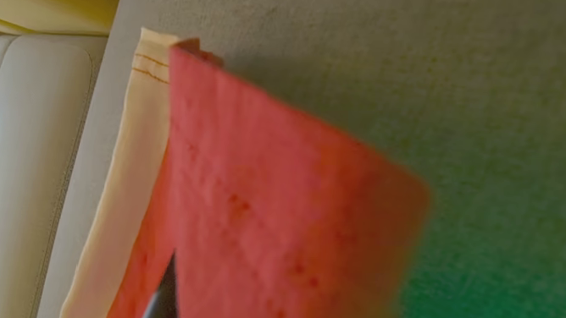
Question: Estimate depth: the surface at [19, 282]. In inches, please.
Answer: approx. 21.6 inches

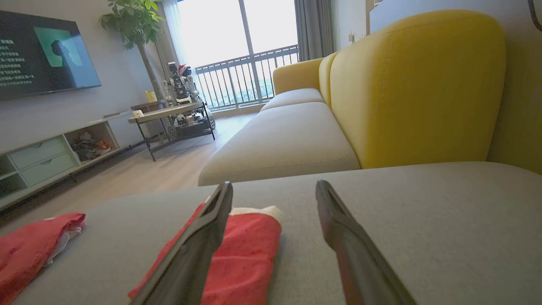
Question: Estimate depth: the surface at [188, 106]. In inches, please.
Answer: approx. 89.2 inches

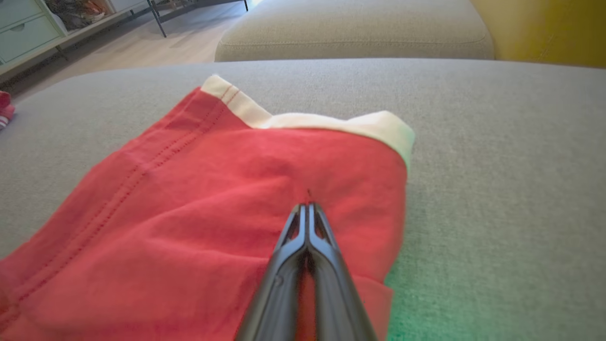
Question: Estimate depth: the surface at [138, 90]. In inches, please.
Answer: approx. 10.6 inches

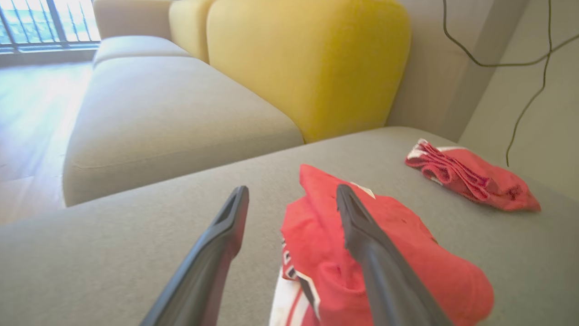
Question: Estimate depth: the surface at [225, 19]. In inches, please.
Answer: approx. 42.7 inches

